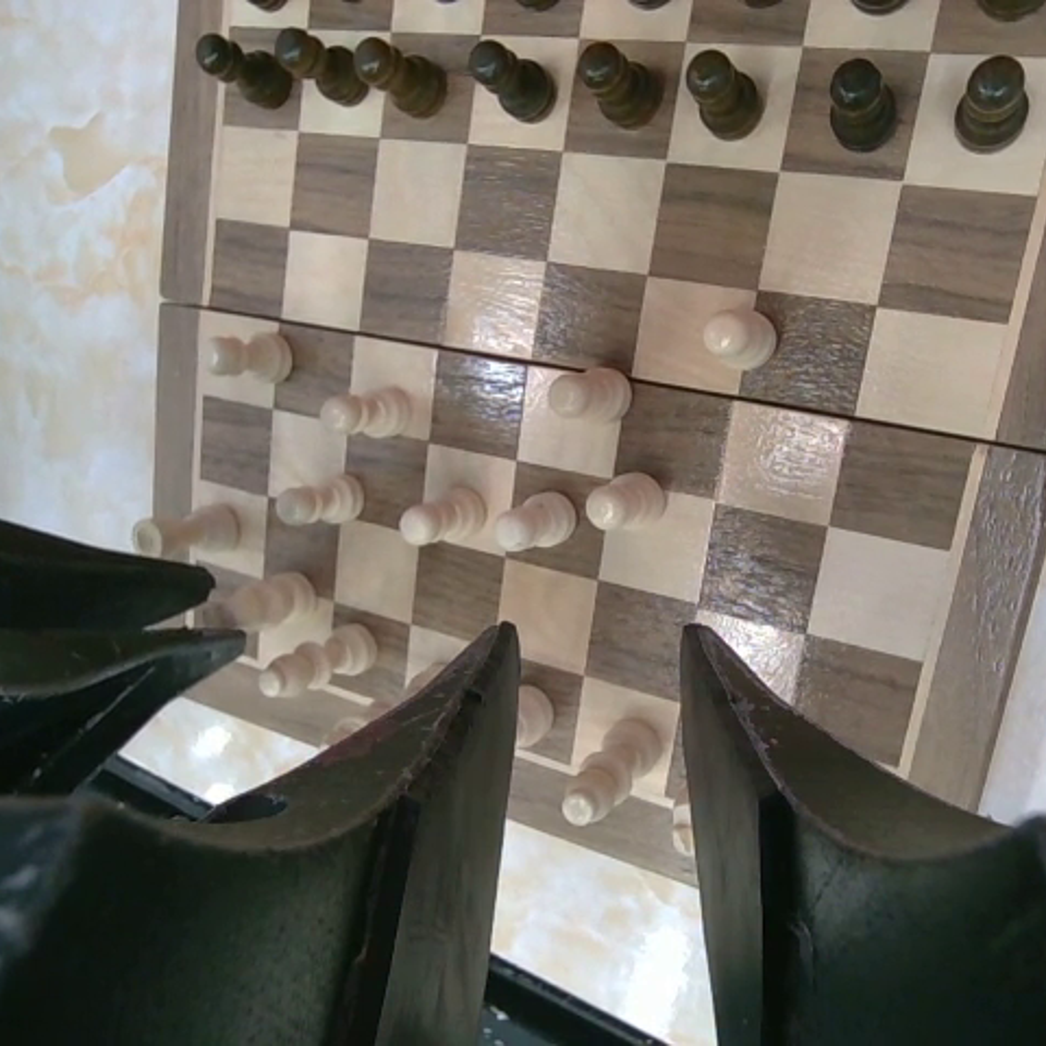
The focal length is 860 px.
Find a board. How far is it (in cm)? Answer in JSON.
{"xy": [933, 277], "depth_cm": 20.6}
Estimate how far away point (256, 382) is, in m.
0.283
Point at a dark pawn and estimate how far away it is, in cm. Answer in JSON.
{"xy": [526, 92], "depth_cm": 22.5}
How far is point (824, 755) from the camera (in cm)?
9.0
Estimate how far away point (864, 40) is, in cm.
20.5
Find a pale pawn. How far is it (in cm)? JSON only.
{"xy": [212, 528], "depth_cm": 28.8}
